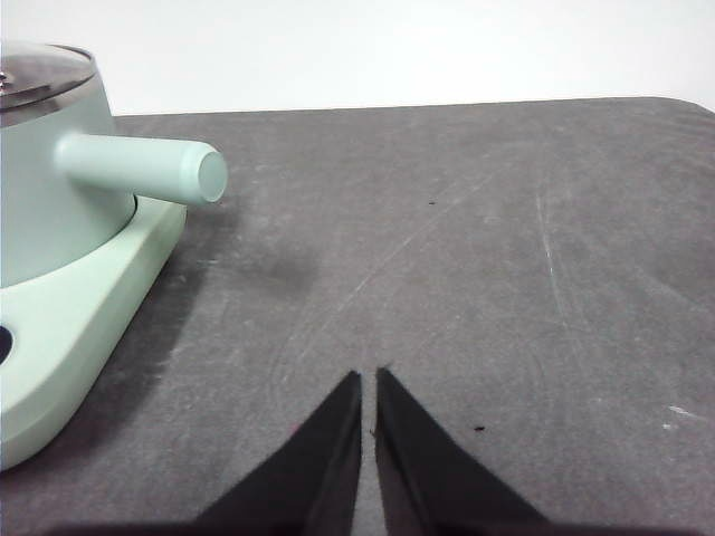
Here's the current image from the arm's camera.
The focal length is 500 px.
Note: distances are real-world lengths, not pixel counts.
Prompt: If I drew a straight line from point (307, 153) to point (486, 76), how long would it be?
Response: 10.8 in

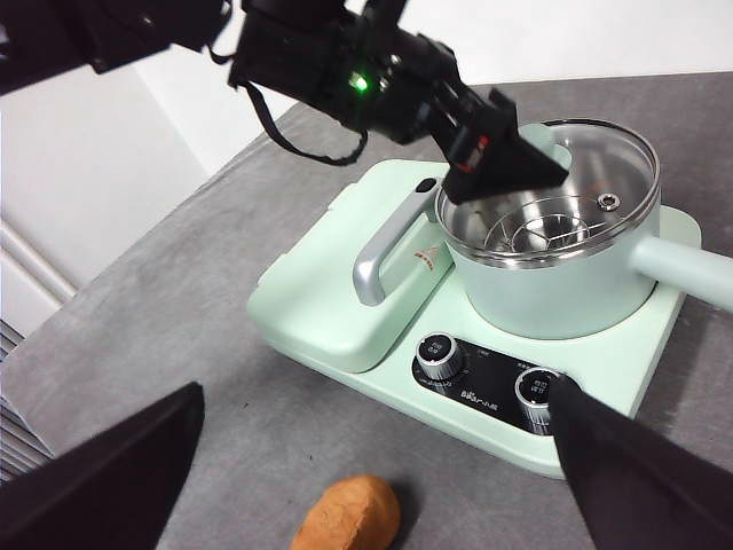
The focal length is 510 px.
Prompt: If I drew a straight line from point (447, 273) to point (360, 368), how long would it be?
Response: 4.8 in

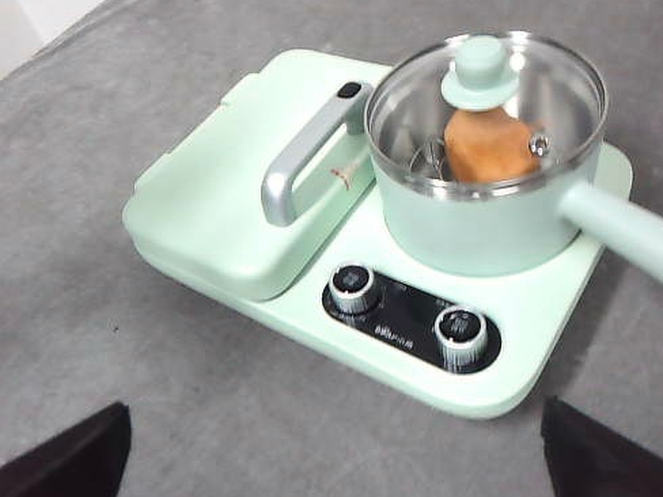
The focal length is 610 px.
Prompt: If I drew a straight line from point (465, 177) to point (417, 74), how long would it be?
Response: 3.4 in

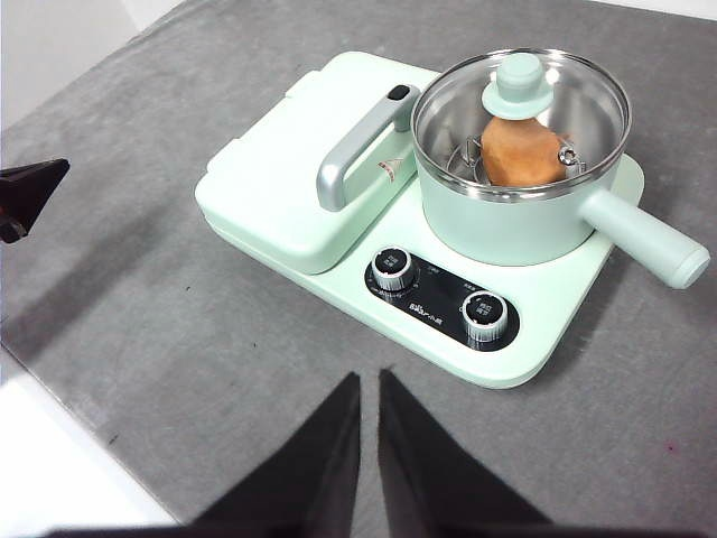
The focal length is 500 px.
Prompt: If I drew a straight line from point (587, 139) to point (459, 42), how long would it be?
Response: 15.3 in

